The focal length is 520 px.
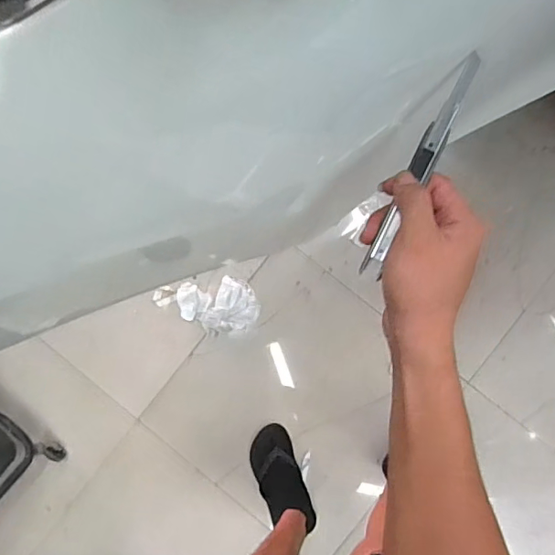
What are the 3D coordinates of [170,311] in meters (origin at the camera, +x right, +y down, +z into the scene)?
(-0.278, 0.091, 1.379)

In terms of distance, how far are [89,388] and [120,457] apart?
20.2 centimetres

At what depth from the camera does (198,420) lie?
1.362m

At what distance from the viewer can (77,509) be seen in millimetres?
1373

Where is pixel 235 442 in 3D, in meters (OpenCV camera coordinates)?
(-0.109, 0.433, 1.332)

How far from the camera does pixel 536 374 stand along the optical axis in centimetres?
126.1

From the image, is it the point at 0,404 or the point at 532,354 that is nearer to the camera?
the point at 532,354

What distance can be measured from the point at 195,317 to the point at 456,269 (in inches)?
43.05

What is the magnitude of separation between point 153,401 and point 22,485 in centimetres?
39.4

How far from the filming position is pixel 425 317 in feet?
1.094

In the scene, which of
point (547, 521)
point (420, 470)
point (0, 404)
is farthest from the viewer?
point (0, 404)

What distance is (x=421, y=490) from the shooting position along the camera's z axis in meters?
0.323

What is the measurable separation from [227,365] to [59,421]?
0.463 metres

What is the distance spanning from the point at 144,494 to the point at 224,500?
0.221 meters

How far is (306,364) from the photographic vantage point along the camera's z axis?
134.0 cm

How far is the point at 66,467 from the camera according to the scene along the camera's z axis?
54.31 inches

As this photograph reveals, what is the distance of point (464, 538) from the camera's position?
0.310 m

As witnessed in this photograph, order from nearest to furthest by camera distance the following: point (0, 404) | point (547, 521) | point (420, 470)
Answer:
1. point (420, 470)
2. point (547, 521)
3. point (0, 404)

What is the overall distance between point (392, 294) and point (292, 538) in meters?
0.928

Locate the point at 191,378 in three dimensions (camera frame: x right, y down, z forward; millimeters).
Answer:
(-225, 268, 1371)

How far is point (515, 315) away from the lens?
1284mm

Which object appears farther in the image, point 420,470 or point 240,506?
point 240,506

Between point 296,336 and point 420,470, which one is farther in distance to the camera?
point 296,336
